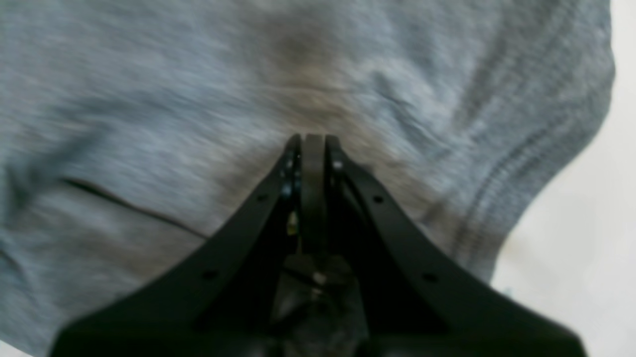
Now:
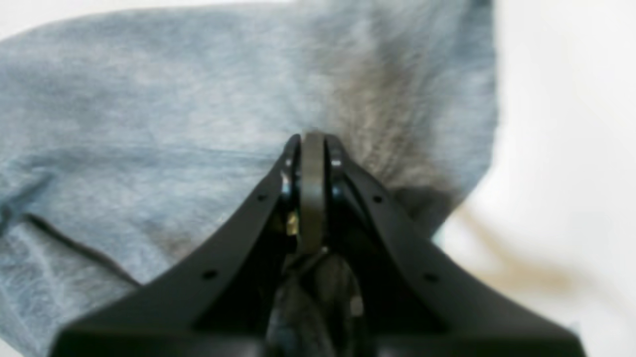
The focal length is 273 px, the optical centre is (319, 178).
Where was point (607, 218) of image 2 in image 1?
[605, 197]
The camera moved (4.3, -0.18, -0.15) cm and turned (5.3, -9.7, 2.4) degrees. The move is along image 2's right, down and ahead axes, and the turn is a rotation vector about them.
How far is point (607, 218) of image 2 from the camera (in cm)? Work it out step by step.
Same point in image 1: (605, 197)
Lens distortion: small
Corrected for the turn = (605, 197) rotated by (-5.3, 9.7, -2.4) degrees = (730, 214)
Shift in x = 730 - 607 = 123 px
Pixels from centre = 730 - 319 = 411 px
Depth = (focal length · move right - pixels from centre · move ahead) / shift = (273 · 4.3 - 411 · (-0.15)) / 123 = (1173.9 - (-61.65)) / 123 = 1235.55 / 123 = 10.0 cm
